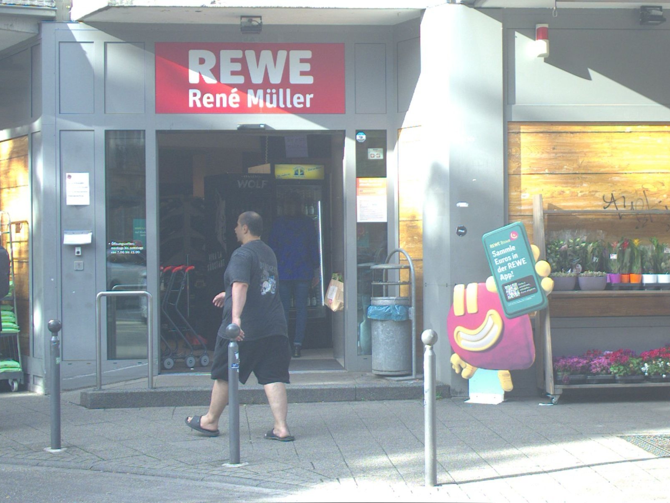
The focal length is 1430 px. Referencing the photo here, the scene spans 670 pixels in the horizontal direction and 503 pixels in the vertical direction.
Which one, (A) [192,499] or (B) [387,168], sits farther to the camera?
(B) [387,168]

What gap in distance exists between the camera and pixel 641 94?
12.8 meters

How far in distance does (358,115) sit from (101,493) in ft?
19.0

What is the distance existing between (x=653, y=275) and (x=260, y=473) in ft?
15.1

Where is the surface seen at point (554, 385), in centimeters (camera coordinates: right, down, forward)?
(192, 116, 1253)

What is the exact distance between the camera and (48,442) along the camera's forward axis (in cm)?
1082

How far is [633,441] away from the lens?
10362 mm

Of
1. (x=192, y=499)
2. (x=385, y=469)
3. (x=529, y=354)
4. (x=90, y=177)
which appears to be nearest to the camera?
(x=192, y=499)

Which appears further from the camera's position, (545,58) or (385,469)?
(545,58)

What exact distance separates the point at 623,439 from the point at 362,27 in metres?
5.14

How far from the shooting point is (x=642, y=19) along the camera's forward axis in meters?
12.8

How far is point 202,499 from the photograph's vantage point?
28.3ft

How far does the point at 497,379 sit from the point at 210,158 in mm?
11090

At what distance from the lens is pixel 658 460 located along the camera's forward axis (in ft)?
31.1

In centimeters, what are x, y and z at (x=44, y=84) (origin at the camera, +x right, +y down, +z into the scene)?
(-277, -157, 1370)

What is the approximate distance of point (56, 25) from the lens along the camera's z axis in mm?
13497

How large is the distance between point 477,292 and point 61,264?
392 centimetres

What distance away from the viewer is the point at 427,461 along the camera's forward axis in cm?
972

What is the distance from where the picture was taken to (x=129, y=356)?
44.4 ft

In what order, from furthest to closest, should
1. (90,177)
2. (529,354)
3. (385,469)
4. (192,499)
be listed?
(90,177), (529,354), (385,469), (192,499)

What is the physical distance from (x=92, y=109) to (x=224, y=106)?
1.23 metres

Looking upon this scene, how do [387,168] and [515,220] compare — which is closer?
[515,220]

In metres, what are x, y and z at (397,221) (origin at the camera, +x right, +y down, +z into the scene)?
(0.60, -0.28, 13.75)
